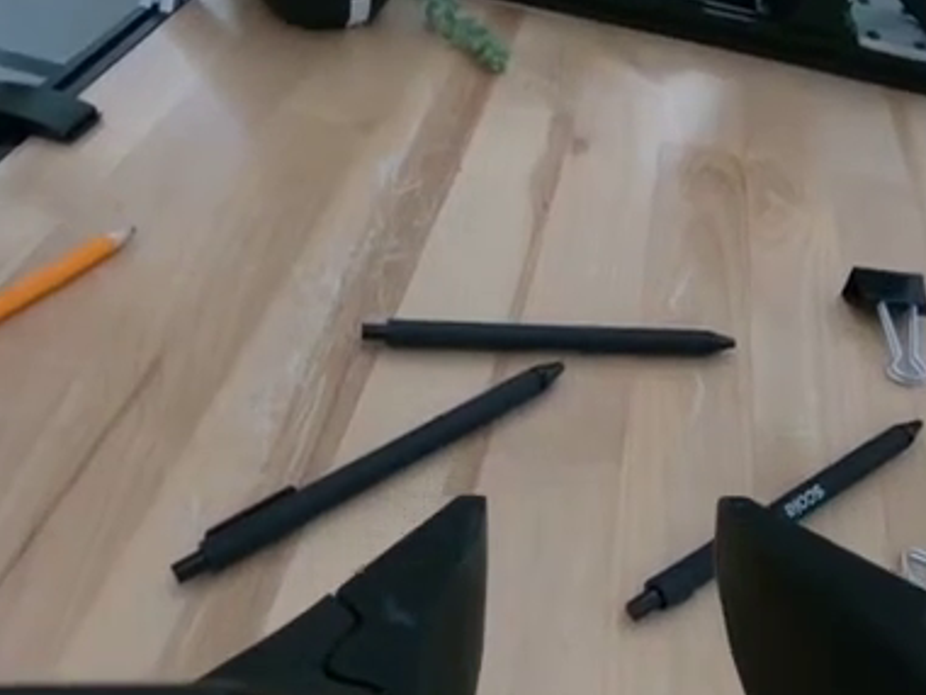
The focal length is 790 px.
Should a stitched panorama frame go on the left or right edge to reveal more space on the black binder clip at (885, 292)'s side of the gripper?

right

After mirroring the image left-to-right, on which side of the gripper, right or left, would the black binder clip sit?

left

